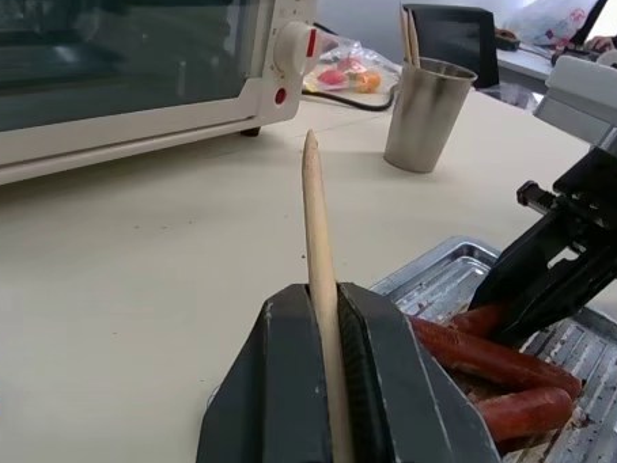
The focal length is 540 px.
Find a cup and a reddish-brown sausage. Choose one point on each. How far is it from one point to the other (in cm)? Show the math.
Cup: at (434, 90), depth ≈ 46.4 cm
Reddish-brown sausage: at (466, 355), depth ≈ 24.7 cm
Difference in the image plane ≈ 20.1 cm
Depth difference = 46.4 - 24.7 = 21.7 cm
Straight-line distance = √(difference in the image plane² + depth difference²) = √(20.1² + 21.7²) = 29.6 cm
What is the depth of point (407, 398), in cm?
6.6
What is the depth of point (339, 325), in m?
0.089
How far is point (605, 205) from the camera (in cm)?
24.5
